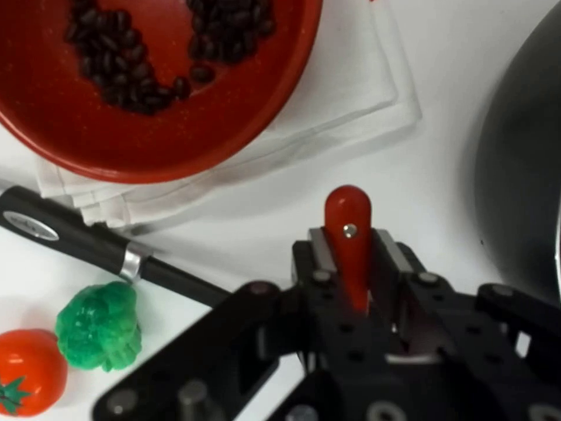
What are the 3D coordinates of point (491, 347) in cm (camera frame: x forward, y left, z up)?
(9.4, -4.5, -2.9)

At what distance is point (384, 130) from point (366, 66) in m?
0.036

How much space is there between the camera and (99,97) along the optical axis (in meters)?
0.223

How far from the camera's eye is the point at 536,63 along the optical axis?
188 mm

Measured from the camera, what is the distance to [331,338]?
9.6 cm

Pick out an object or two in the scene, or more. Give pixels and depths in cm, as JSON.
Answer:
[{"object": "red bowl", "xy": [145, 161], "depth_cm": 19.4}, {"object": "black pot", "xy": [522, 152], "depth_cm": 17.7}, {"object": "green broccoli", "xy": [99, 327], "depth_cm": 25.5}, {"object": "black ladle", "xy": [63, 223], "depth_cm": 25.7}, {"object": "utensil", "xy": [348, 213], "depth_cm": 15.6}]

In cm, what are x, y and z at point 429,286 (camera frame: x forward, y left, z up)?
(12.7, -4.3, -2.2)

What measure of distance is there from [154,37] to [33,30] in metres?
0.059

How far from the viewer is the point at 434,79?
24.7cm

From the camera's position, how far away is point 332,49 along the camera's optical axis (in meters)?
0.224

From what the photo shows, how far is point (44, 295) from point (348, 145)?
0.231 meters

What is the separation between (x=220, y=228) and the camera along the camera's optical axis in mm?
277

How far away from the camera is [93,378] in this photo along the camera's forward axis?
31.3 cm

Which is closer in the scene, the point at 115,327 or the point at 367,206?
the point at 367,206

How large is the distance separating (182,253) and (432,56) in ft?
0.636

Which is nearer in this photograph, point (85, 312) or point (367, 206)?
point (367, 206)

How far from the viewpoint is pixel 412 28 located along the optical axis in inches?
9.49

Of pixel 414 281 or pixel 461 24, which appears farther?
pixel 461 24
